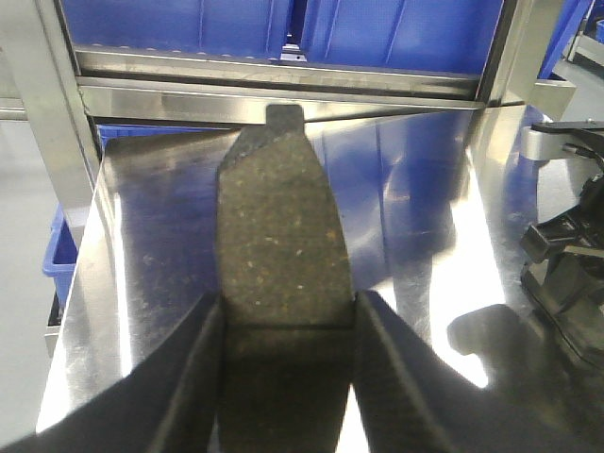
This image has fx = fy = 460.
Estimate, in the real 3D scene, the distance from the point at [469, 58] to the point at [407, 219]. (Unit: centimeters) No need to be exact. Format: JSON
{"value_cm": 39}
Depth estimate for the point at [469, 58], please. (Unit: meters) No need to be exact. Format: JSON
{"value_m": 0.75}
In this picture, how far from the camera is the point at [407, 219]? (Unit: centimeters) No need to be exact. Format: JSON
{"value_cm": 49}
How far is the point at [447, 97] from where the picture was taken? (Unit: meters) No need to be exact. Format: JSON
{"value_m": 0.73}
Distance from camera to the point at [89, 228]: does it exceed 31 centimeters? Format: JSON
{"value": true}
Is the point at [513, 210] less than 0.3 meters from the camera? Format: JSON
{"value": false}
